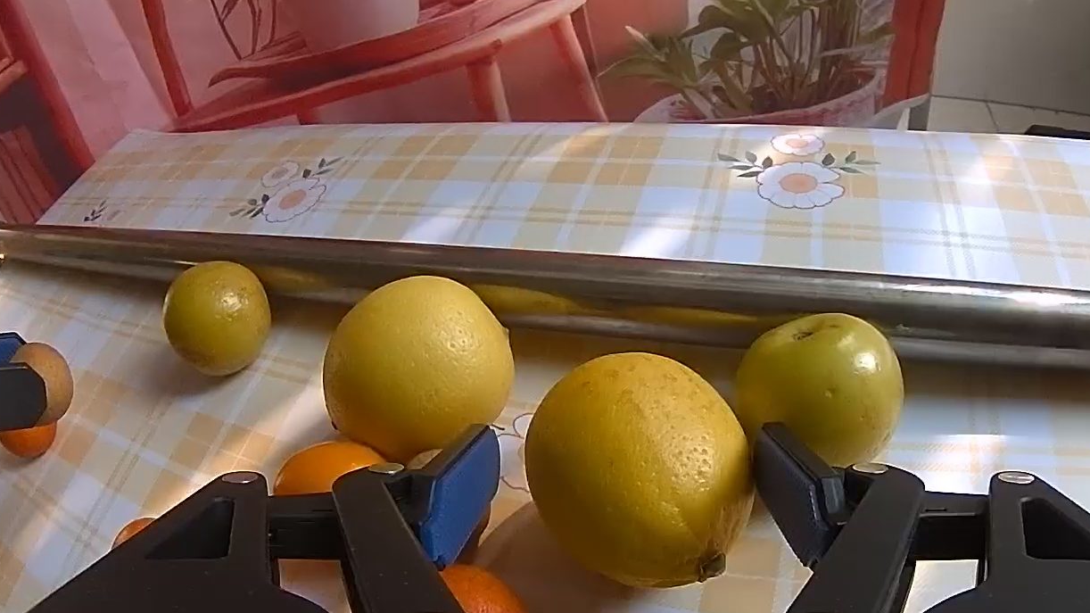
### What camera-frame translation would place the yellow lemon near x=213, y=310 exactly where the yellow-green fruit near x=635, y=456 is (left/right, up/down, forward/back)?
15.9cm to the right, 2.5cm down, 8.4cm back

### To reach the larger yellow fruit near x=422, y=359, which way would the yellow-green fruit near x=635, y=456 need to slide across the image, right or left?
left

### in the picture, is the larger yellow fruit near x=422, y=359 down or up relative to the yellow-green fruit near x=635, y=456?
up

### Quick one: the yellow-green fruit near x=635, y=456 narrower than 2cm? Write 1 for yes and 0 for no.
0

